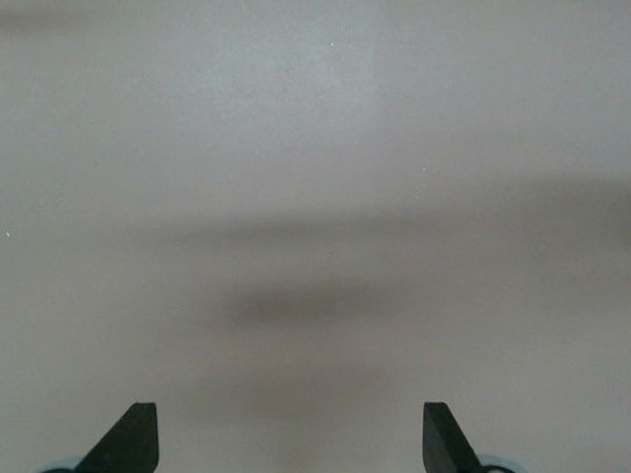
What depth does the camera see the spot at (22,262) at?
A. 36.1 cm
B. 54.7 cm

B. 54.7 cm

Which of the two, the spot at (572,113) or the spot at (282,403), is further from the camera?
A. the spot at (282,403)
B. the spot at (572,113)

A. the spot at (282,403)

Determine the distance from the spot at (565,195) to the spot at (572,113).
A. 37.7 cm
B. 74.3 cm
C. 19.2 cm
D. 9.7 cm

D. 9.7 cm

